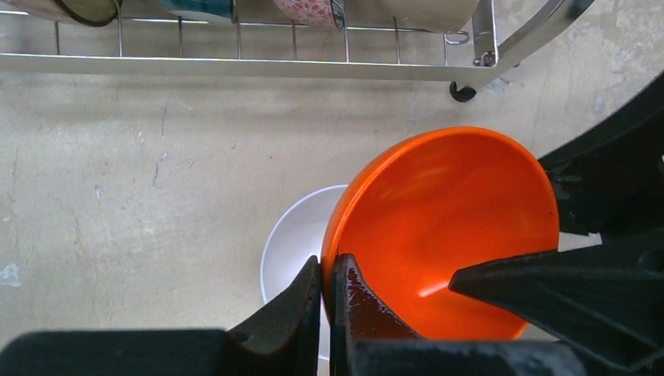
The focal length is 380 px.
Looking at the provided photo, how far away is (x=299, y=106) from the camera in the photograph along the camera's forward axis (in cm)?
31.9

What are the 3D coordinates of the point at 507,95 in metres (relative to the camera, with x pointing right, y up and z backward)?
(0.161, 0.085, -0.341)

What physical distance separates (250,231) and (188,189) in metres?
0.059

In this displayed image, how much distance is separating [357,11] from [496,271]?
26.0 cm

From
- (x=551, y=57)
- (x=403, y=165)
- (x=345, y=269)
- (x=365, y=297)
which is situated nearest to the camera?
(x=365, y=297)

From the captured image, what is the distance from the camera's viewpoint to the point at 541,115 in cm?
34.4

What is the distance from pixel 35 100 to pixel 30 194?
70mm

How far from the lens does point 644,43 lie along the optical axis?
36.0 cm

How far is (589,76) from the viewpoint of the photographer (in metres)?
0.352

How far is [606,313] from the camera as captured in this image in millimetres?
135

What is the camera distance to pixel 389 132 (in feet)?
1.073

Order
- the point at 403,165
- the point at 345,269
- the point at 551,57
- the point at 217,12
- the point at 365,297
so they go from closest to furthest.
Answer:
the point at 365,297, the point at 345,269, the point at 403,165, the point at 217,12, the point at 551,57

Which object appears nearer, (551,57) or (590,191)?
(590,191)

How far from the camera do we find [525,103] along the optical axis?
1.124 feet

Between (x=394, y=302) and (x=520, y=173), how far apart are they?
0.275ft

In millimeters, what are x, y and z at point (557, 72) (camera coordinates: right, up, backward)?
(214, 109, -348)

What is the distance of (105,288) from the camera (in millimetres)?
295

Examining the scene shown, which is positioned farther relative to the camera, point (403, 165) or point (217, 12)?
point (217, 12)

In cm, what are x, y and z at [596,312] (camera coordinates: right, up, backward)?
(10.1, -4.8, -13.7)

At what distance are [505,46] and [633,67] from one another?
0.691 ft

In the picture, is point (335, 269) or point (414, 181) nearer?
point (335, 269)

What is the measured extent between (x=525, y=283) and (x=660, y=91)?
0.096 meters

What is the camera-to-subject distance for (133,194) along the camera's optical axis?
0.302 meters
